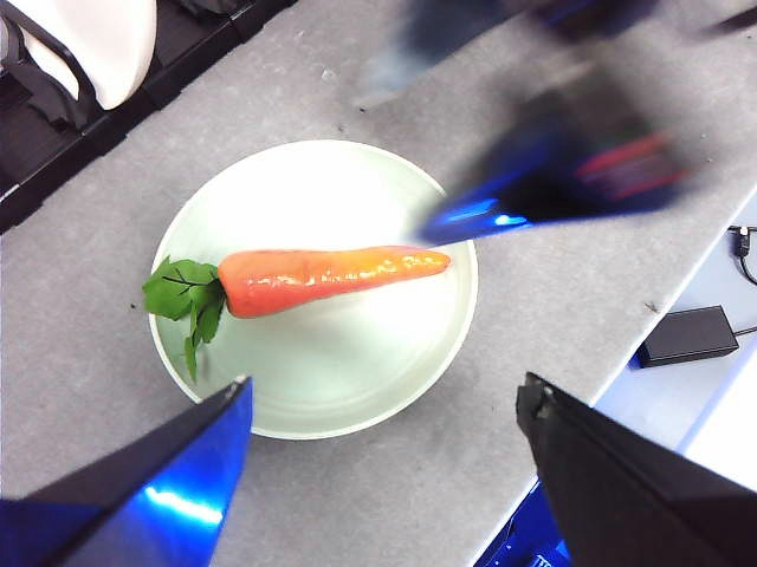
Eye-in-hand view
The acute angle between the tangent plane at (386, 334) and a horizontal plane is 3°.
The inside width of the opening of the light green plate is 19.3 cm.
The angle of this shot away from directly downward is 25°.
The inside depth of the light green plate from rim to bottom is 2.1 cm.
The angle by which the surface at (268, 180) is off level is 42°.
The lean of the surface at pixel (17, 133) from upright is 84°.
